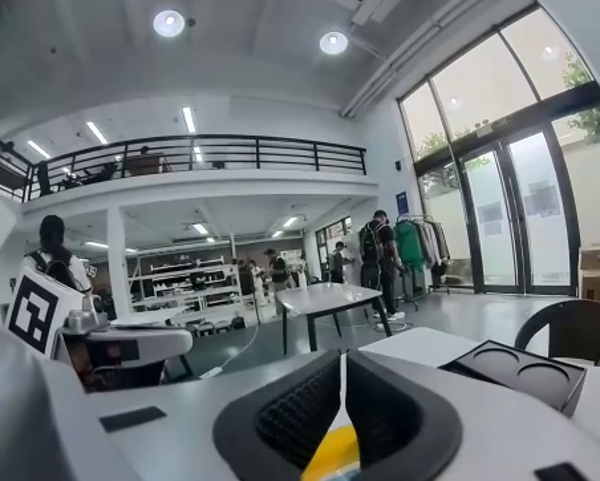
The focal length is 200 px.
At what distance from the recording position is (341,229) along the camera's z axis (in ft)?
19.331

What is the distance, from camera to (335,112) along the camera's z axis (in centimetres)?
481.2

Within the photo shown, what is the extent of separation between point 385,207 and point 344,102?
3063mm

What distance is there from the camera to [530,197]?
162.7 centimetres

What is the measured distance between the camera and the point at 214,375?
179.6 centimetres

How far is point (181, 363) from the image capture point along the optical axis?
2143 millimetres

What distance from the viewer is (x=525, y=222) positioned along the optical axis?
173.2 cm

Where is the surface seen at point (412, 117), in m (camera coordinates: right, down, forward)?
(2.274, -2.717, 3.525)

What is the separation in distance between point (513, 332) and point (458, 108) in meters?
3.622

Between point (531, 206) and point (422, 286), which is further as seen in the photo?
point (422, 286)

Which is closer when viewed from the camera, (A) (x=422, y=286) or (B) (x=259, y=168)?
(A) (x=422, y=286)

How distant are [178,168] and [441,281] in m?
5.577

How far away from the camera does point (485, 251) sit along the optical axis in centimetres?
237.0

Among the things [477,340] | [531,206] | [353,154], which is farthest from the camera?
[353,154]

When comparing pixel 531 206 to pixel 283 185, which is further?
pixel 283 185

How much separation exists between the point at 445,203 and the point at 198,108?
20.997ft

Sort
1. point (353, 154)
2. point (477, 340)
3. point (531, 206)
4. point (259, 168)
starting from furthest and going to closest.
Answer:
1. point (353, 154)
2. point (259, 168)
3. point (531, 206)
4. point (477, 340)

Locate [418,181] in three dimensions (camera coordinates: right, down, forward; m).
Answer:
(2.366, -1.256, 3.554)

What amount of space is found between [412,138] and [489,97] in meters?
1.769

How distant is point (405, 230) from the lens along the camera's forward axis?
9.051ft

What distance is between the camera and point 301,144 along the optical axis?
4.329 meters

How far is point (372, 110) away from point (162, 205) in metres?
5.043

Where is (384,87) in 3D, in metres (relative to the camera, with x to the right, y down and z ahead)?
(1.691, -3.473, 3.623)
